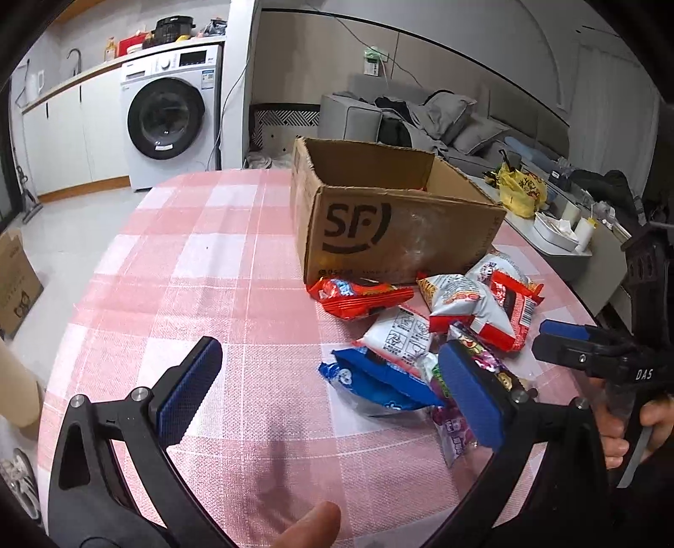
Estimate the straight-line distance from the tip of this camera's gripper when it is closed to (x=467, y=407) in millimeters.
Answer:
78

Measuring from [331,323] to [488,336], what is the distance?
0.150 metres

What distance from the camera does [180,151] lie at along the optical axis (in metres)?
1.415

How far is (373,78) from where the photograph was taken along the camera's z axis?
1.933m

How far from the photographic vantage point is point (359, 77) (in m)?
1.919

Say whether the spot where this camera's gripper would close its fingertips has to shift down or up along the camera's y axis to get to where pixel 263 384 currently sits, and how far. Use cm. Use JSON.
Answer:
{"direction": "down", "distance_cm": 6.2}

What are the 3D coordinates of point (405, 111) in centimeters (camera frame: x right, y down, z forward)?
(59.4, -118.6, 172.6)

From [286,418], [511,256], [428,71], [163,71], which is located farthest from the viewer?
[428,71]

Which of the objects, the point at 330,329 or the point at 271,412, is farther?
the point at 330,329

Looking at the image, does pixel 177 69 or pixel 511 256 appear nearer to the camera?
pixel 511 256

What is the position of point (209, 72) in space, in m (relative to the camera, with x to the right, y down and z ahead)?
(-0.724, -1.149, 1.129)

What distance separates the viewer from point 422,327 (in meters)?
0.224

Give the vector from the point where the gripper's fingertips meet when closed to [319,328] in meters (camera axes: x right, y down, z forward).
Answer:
(-0.010, 0.027, 0.110)

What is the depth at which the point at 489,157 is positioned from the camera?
191.8 cm

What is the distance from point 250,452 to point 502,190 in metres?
1.228

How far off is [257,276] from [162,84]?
5.711 feet

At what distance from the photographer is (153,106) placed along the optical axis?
4.069ft

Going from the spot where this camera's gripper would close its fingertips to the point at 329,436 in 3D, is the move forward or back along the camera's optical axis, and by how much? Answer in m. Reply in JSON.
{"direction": "forward", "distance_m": 0.031}

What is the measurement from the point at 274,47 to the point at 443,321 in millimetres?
2530

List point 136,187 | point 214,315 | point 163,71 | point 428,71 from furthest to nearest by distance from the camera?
1. point 428,71
2. point 136,187
3. point 163,71
4. point 214,315

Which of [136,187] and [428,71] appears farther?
[428,71]

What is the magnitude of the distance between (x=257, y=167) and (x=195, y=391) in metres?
1.910

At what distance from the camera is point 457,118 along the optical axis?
179.8 centimetres

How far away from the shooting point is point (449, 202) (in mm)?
235

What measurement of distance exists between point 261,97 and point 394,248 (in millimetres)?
2399

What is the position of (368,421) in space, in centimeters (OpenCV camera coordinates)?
(3.0, 12.3, 17.3)

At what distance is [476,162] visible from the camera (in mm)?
1751
